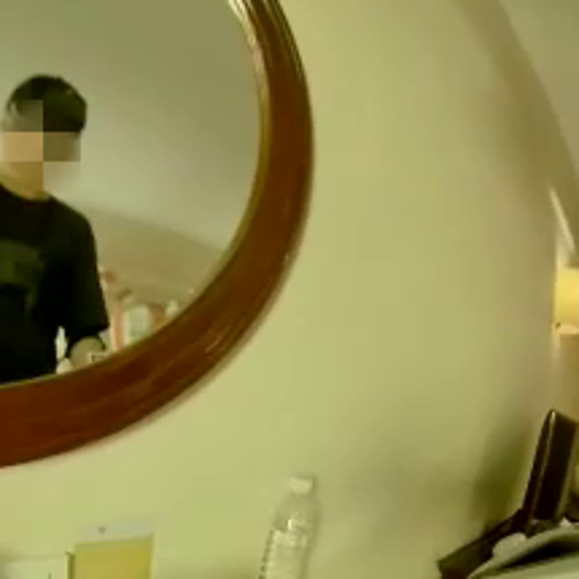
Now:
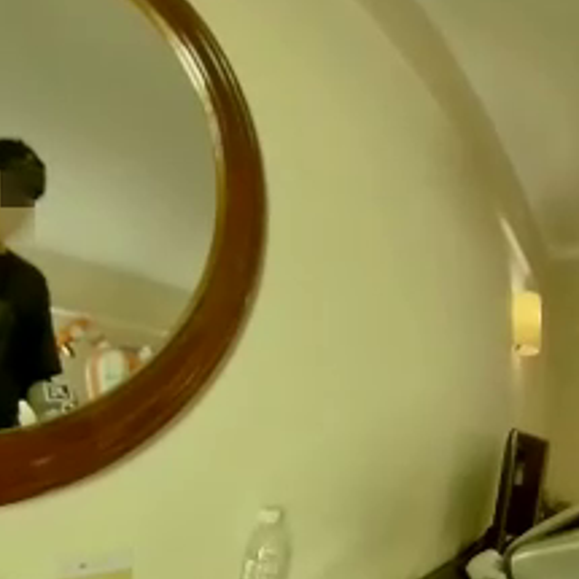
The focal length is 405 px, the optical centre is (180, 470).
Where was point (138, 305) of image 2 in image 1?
[168, 261]
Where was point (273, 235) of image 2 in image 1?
[315, 189]
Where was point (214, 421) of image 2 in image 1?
[245, 384]
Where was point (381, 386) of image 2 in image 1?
[419, 357]
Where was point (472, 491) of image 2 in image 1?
[504, 471]
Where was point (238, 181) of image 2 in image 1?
[282, 130]
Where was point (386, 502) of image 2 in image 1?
[416, 479]
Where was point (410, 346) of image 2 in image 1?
[452, 317]
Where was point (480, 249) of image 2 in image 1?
[527, 221]
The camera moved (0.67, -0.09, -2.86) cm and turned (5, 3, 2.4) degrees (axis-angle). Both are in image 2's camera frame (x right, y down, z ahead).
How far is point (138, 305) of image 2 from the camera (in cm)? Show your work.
Same point in image 1: (168, 261)
Lens distortion: too large to triangulate
Depth ≈ 45.4 cm
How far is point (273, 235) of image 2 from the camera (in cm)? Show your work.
Same point in image 1: (315, 189)
Lens distortion: too large to triangulate
Depth ≈ 57.7 cm
